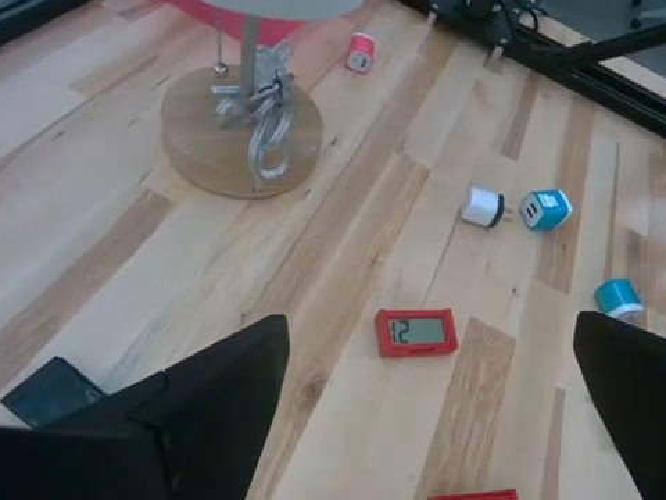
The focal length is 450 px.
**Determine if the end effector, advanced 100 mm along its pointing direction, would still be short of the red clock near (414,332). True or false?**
true

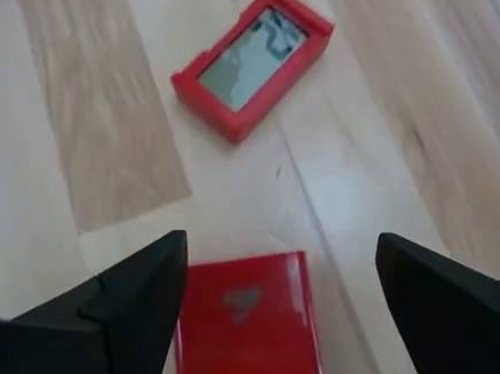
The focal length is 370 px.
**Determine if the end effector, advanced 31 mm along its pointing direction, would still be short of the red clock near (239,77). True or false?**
true

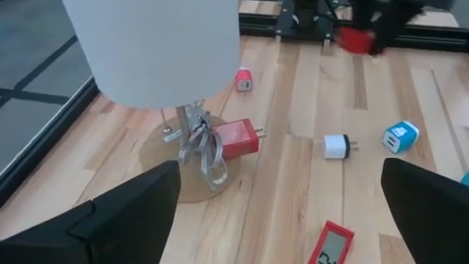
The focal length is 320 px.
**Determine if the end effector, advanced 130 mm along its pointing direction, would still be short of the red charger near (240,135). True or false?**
true

